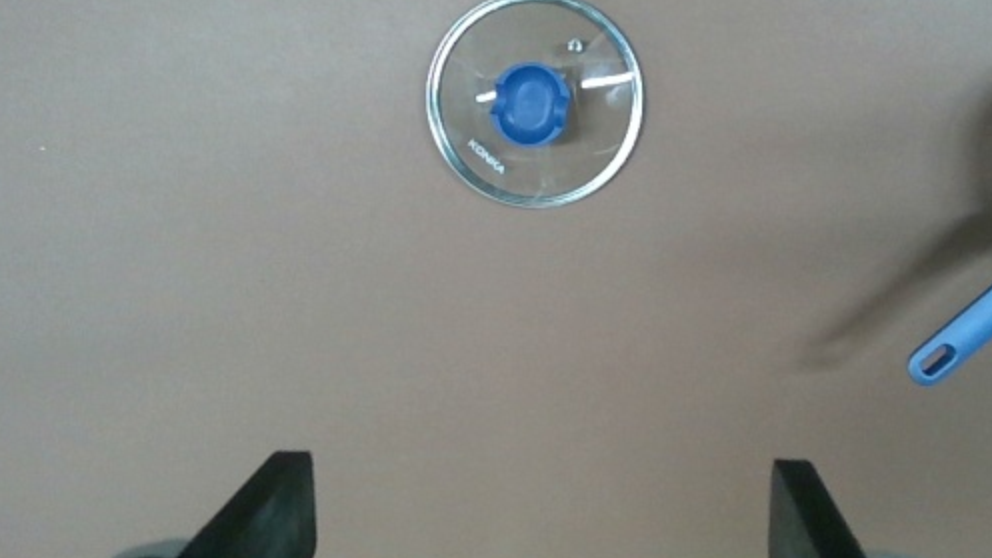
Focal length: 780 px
Q1. Please report the left/right offset of the lid from the gripper.
A1. Left: 31 mm.

Q2. With 300 mm more along my pointing direction, would I still be short of the lid? True or false?
A2. True.

Q3. how far is the lid off the gripper line vertically in the hand cam
A3. Up: 107 mm.

